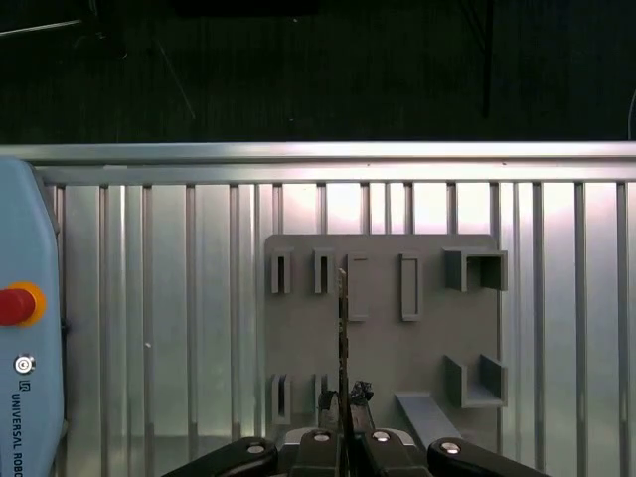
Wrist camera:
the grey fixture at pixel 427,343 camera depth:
35.1 cm
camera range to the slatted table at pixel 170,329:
35.4 cm
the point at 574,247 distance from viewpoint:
35.9 cm
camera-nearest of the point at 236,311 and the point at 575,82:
The point at 236,311
